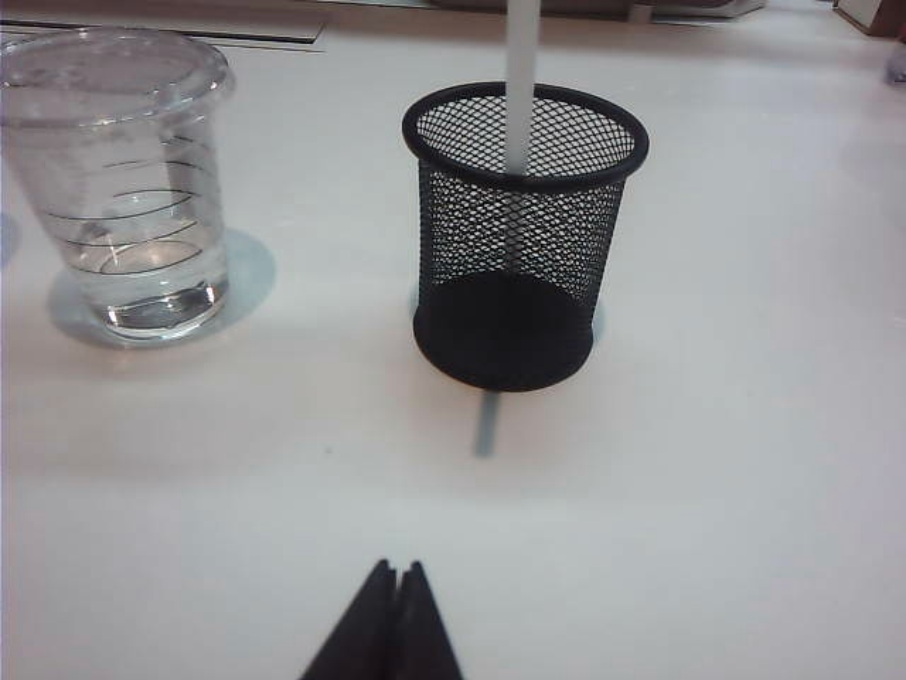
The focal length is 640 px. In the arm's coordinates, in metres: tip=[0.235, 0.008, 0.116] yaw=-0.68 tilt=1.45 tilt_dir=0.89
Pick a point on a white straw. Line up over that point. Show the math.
White straw: pixel (521, 88)
Going straight down, the gripper lands: below the image
Gap right in the image ≈ 0.023 m
Gap up in the image ≈ 0.160 m
Image right, in the arm's axes = (cos(yaw), sin(yaw)) = (cos(-0.68), sin(-0.68)) = (0.778, -0.629)
Image up, in the arm's axes = (-sin(yaw), cos(yaw)) = (0.629, 0.778)
Move = gap right * image right + gap up * image up = 0.023 * (0.778, -0.629) + 0.160 * (0.629, 0.778) = (0.119, 0.110) m
Target = tip + move = (0.235, 0.008) + (0.119, 0.110) = (0.354, 0.118) m
Distance to move = sqrt(0.119^2 + 0.110^2) = 0.162 m
Already lined up (within 0.02 m)? 0.162 >= 0.02, so no
